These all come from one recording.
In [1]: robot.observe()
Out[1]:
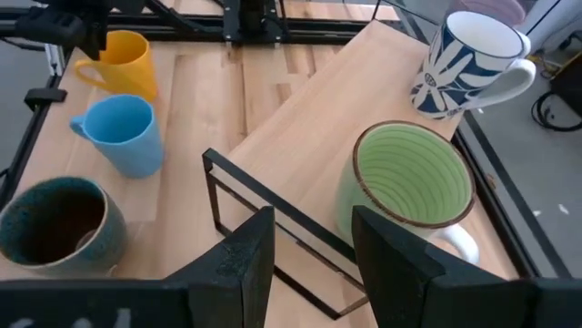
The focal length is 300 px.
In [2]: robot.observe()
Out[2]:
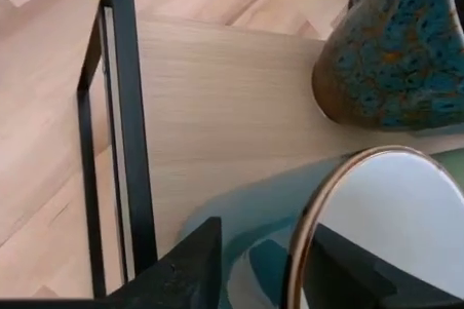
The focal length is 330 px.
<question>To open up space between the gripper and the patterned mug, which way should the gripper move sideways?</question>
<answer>left</answer>
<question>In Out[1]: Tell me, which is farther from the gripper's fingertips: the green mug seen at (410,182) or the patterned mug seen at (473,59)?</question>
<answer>the patterned mug</answer>
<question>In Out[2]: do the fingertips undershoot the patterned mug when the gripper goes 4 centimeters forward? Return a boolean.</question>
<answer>true</answer>
